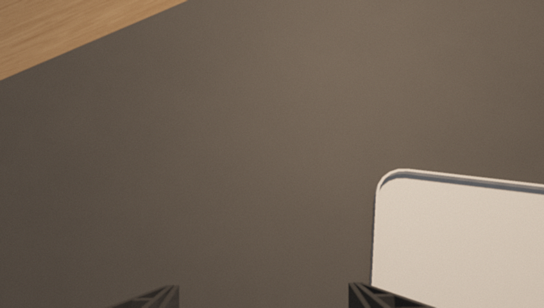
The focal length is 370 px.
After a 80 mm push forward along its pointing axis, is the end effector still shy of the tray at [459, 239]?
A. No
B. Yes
B
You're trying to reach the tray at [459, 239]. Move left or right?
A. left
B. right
B
